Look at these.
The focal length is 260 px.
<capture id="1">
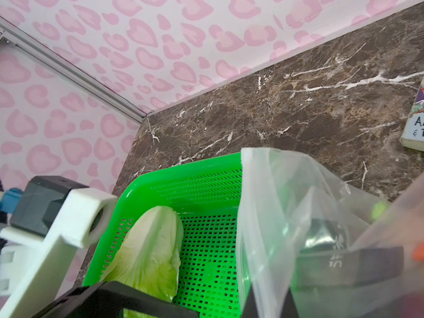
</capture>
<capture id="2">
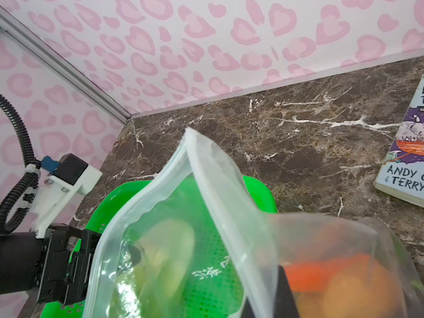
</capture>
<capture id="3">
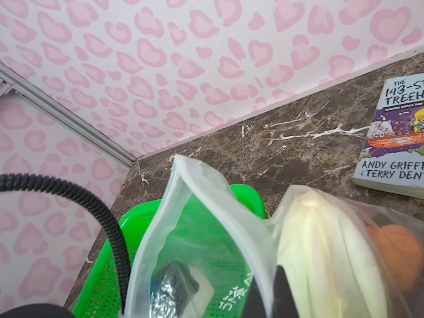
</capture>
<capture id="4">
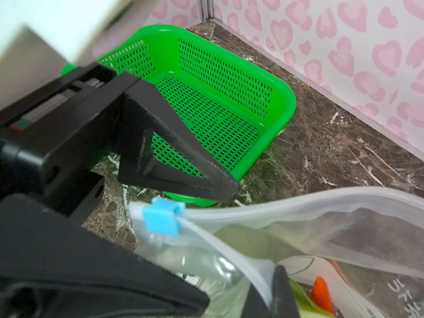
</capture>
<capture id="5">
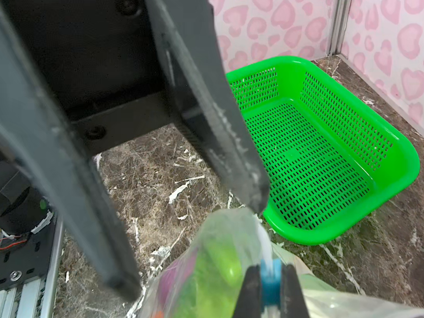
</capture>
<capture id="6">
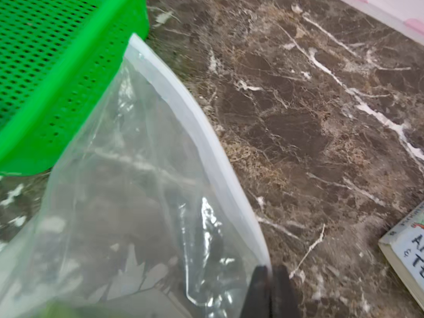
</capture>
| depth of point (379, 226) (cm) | 23.0 |
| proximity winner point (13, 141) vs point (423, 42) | point (13, 141) |
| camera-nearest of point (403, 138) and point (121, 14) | point (121, 14) |
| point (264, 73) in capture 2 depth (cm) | 60.0 |
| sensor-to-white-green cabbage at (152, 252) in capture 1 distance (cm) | 44.8 |
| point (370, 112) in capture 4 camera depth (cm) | 51.2 |
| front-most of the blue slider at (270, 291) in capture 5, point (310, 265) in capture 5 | blue slider at (270, 291) in capture 5 |
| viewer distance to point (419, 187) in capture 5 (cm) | 41.9 |
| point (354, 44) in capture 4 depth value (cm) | 46.9 |
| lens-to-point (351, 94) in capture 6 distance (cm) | 26.7 |
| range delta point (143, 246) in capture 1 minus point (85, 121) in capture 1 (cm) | -42.1 |
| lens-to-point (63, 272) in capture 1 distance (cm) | 21.0 |
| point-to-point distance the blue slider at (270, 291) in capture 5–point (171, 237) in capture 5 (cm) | 38.8 |
